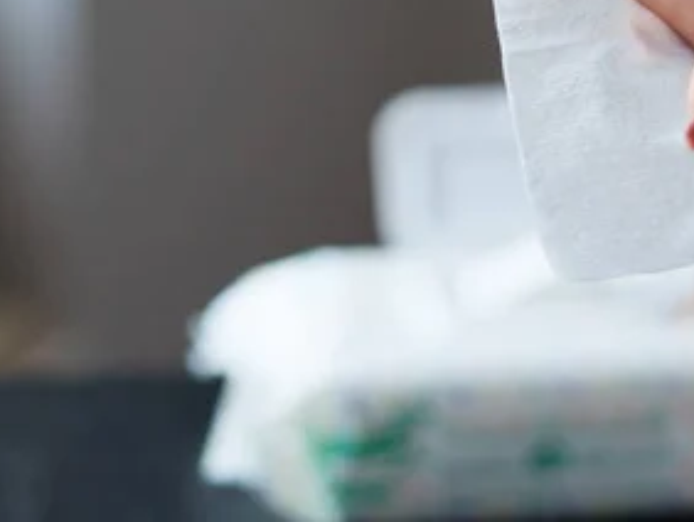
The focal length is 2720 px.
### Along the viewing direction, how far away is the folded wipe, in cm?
About 57.0 centimeters

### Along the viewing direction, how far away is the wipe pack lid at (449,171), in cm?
About 99.0 centimeters

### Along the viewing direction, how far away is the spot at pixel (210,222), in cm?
About 115.9 centimeters

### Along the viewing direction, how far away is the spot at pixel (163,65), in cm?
About 112.5 centimeters

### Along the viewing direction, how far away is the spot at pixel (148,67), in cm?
About 111.5 centimeters

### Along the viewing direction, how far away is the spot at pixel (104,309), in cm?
About 111.0 centimeters

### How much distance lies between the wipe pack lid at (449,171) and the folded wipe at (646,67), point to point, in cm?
About 42.9 centimeters

